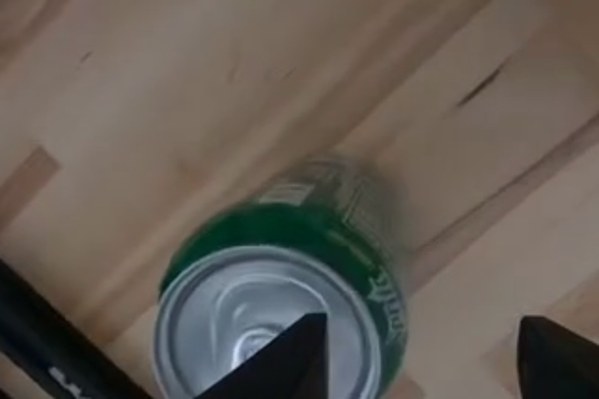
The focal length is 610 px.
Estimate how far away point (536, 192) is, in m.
0.250
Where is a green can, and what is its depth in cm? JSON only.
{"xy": [290, 258], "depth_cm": 13.5}
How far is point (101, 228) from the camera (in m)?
0.266
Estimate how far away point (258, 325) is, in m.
0.139
